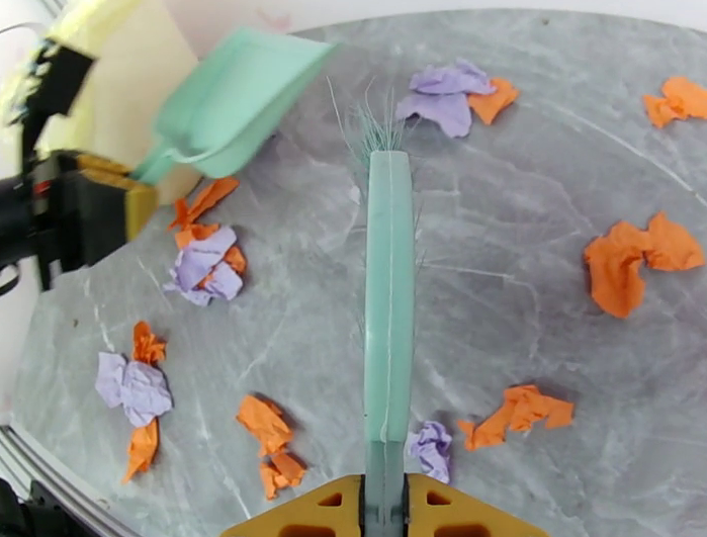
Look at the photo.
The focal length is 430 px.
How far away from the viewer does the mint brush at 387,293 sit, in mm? It's roughly 81 millimetres from the lens.
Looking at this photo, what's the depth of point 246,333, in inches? Depth: 15.2 inches.
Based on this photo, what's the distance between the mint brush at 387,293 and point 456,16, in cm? I'd say 56.6 centimetres.
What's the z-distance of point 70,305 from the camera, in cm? Roughly 51.5 centimetres from the viewpoint.
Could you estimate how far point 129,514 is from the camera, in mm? Roughly 345 millimetres from the viewpoint.
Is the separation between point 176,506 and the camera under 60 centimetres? yes
